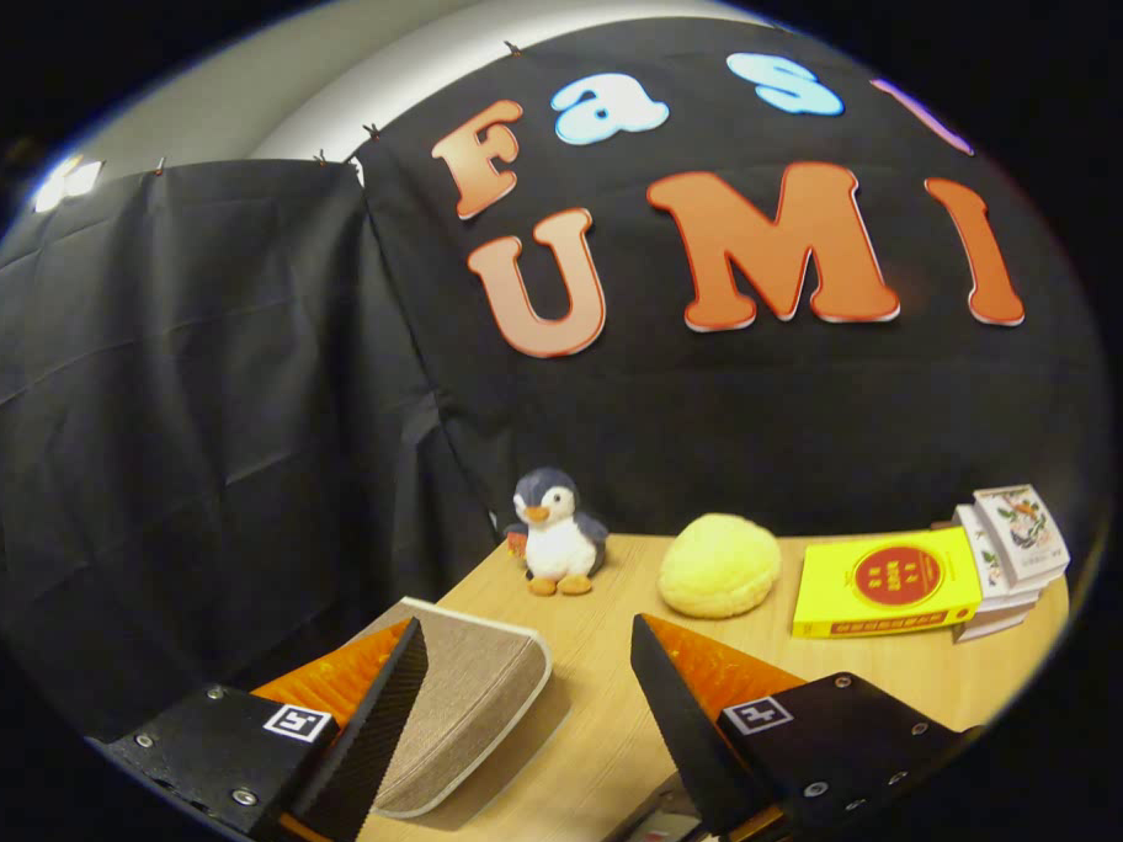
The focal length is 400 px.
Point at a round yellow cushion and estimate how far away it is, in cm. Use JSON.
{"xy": [720, 564], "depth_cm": 44.4}
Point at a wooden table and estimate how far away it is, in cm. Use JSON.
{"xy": [591, 751], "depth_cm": 31.8}
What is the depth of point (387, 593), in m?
0.923
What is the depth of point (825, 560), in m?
0.440
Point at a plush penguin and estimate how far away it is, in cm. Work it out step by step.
Position in the image: (557, 529)
Edge pixels: (525, 537), (601, 523)
Span in pixels = √((601 − 525)² + (537 − 523)²) = 77 px
Real span ≈ 12.2 cm
Distance from the camera = focal length × real span / span in pixels = 400 × 12.2 / 77 = 63.4 cm
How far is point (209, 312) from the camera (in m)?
0.596
